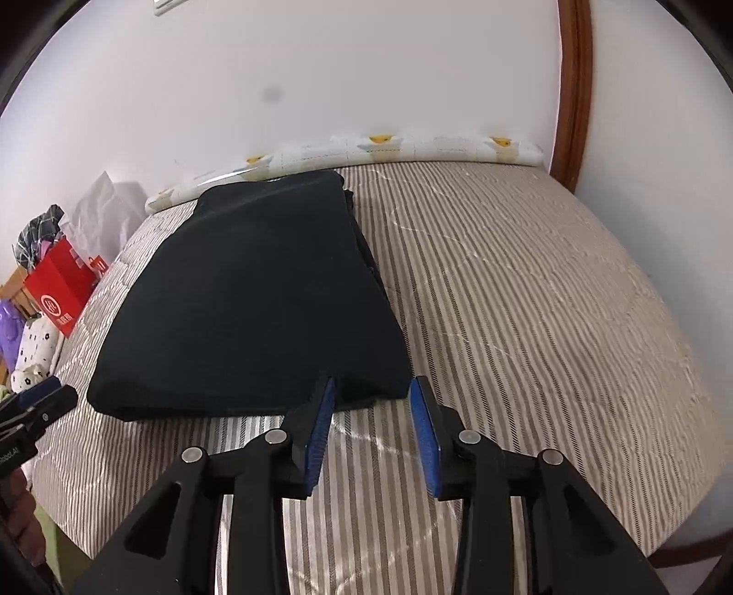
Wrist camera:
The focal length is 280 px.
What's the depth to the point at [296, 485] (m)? Roughly 0.064m
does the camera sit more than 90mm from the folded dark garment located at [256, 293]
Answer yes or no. Yes
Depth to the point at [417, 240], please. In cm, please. Roughly 30.6cm
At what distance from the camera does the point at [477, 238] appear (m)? Roughly 0.308m
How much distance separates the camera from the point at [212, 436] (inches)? Roughly 6.7in
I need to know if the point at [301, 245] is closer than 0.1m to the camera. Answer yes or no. No
